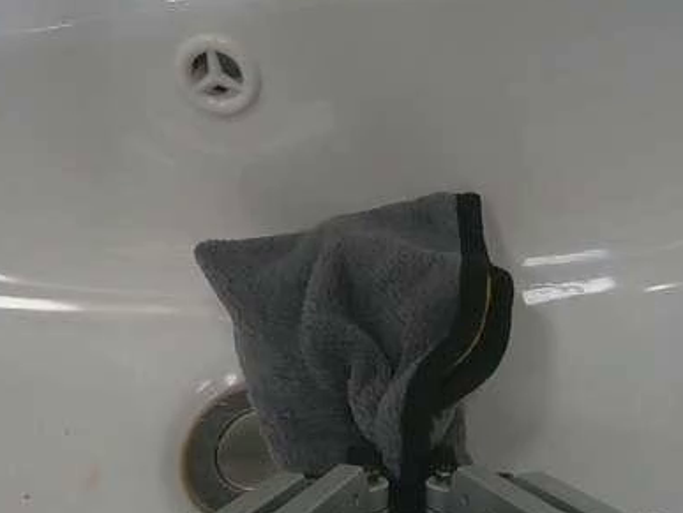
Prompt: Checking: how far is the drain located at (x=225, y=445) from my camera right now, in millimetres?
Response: Roughly 255mm

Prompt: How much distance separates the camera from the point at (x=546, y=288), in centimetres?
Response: Roughly 24.5cm

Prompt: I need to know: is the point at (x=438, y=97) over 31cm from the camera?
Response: No

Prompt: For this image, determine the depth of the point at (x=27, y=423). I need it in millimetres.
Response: Roughly 269mm

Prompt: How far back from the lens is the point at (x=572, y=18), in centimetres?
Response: Roughly 19.5cm

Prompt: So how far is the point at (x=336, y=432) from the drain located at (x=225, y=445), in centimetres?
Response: Roughly 7.7cm

